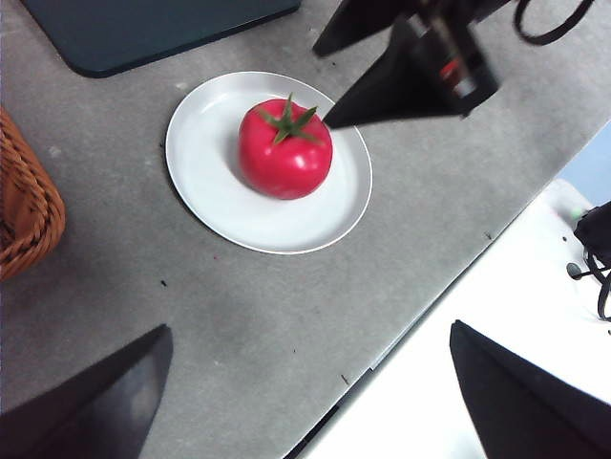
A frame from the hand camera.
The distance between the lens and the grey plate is 36.2 centimetres.
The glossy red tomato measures 7.7 centimetres across.
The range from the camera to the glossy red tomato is 33.9 centimetres.
